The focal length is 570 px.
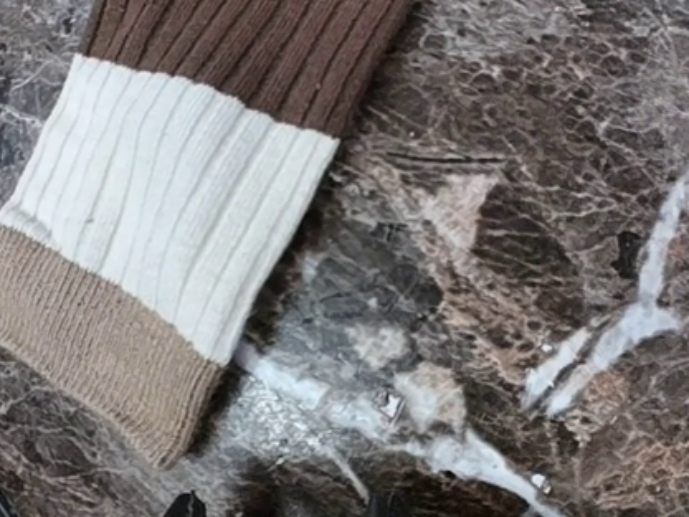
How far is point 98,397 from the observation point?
0.366ft

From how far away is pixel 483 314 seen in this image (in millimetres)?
100

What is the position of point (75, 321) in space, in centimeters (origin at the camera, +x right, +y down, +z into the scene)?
(-5.8, 1.4, 11.3)

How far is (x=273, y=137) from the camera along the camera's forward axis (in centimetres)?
10.6

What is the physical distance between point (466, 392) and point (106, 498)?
8.1 centimetres

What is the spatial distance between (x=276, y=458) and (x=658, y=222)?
0.085m

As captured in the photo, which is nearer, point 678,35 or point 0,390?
point 678,35

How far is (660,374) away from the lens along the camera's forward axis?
92mm

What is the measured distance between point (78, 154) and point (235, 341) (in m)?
0.057

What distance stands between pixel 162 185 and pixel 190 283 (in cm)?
2.1

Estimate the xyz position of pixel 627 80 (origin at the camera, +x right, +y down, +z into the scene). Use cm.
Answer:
(5.6, -3.4, 9.8)

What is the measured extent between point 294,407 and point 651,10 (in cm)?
10.8

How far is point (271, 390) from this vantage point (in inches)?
4.19

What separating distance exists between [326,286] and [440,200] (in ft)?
0.087

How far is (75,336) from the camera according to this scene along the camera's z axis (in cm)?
11.3

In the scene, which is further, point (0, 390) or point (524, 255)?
point (0, 390)

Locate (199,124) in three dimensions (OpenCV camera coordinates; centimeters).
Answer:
(-2.9, -2.7, 10.9)

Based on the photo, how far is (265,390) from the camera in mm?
107

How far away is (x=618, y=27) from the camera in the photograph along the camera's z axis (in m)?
0.099

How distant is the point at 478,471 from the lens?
9.7cm
